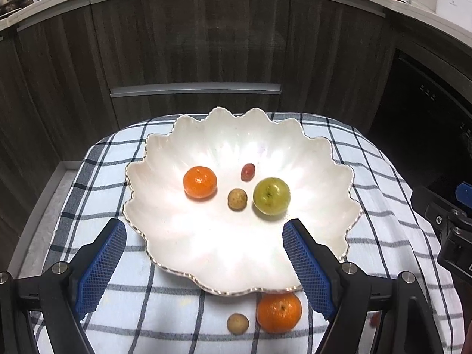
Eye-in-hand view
depth to the checked cloth: 18 cm
the green fruit at pixel (272,193) span across: 5 cm
depth to the green fruit at pixel (272,193): 26 cm
the white scalloped bowl camera range: 25 cm
